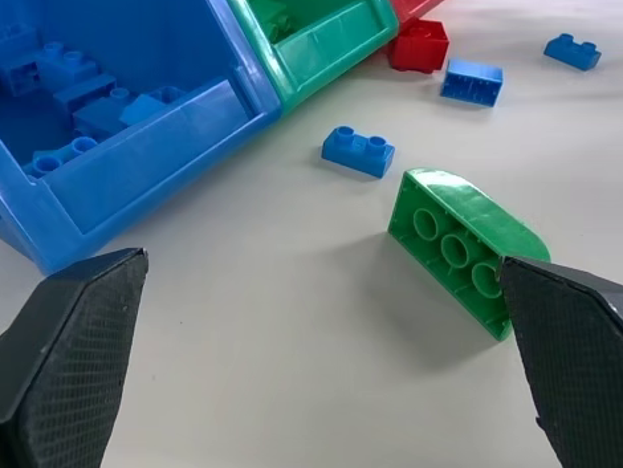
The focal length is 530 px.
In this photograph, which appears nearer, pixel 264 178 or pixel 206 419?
pixel 206 419

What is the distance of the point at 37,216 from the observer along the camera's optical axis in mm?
140

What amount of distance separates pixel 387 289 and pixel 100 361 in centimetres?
12.7

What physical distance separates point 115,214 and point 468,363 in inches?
4.67

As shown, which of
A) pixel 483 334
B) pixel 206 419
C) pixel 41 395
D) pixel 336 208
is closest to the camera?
pixel 41 395

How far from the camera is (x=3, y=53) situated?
257 millimetres

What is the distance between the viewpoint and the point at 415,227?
0.633 ft

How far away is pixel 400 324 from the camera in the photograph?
17.7 cm

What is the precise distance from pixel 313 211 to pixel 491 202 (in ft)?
0.234

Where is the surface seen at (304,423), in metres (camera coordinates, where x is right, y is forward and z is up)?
(-0.002, 0.147, -0.053)

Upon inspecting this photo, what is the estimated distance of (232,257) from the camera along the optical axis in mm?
195

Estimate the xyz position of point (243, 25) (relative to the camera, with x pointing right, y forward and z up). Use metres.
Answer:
(-0.026, 0.200, 0.080)

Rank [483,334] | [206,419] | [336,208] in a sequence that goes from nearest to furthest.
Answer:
1. [206,419]
2. [483,334]
3. [336,208]

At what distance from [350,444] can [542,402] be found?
6.9cm

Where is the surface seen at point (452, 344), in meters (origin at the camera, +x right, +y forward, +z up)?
(0.046, 0.172, -0.036)

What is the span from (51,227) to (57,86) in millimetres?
137

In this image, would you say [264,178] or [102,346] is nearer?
[102,346]

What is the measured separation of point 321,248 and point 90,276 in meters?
0.129

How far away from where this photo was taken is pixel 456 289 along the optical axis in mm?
183

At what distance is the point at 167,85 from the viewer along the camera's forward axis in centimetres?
22.6

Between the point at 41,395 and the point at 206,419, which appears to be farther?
the point at 206,419

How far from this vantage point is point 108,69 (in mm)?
245

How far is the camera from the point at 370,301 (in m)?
0.184
